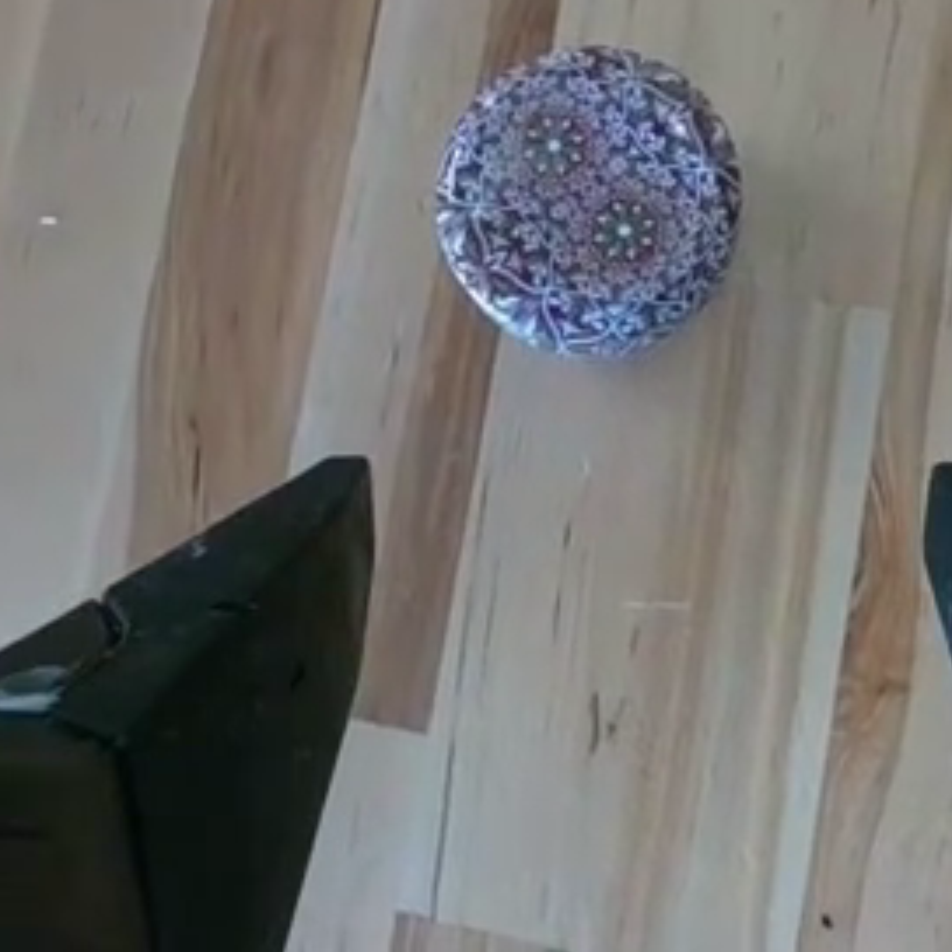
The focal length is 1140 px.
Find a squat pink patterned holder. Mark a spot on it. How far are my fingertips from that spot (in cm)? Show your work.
Where the fingertips would meet: pixel (656, 536), depth ≈ 11.0 cm
Squat pink patterned holder: pixel (593, 187), depth ≈ 22.8 cm
Ahead = object depth - fingertip depth = 22.8 - 11.0 = 11.8 cm
Right of the fingertips ≈ -0.2 cm
Down from the fingertips ≈ -4.9 cm
Total distance = √(ahead² + right² + down²) = √(11.8² + (-0.2)² + (-4.9)²) = 12.8 cm
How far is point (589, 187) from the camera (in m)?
0.228
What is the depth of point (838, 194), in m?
0.262
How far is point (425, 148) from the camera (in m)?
0.275
